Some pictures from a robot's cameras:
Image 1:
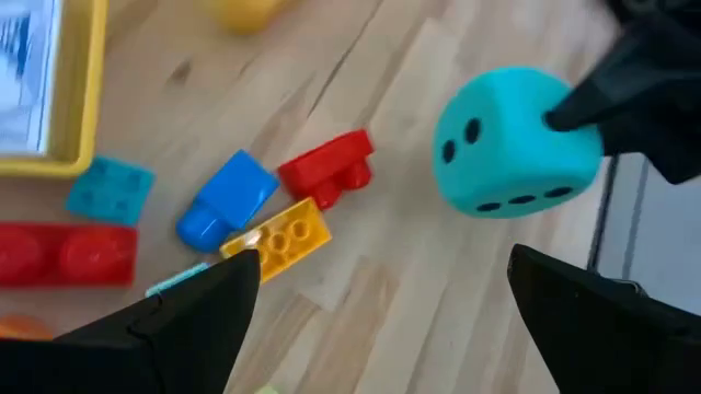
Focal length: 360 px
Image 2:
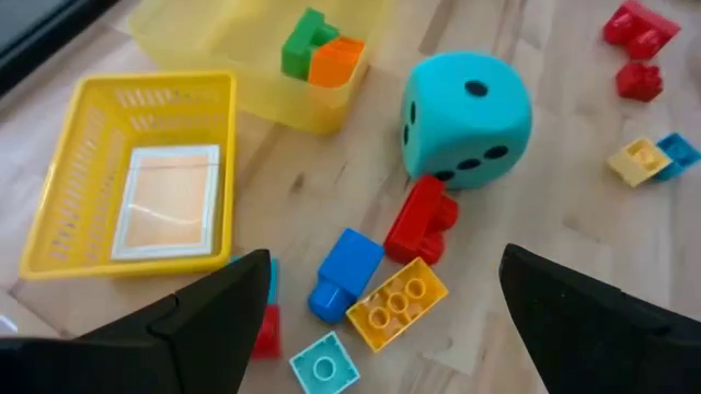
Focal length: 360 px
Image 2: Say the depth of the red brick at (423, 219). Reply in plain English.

Its depth is about 255 millimeters.

